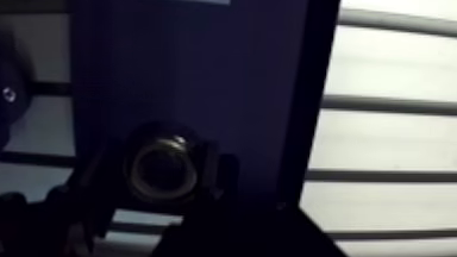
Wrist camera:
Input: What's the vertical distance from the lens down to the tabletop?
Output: 23.3 cm
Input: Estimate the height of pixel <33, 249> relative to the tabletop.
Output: 15.8 cm
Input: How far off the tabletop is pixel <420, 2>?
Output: 0.0 cm
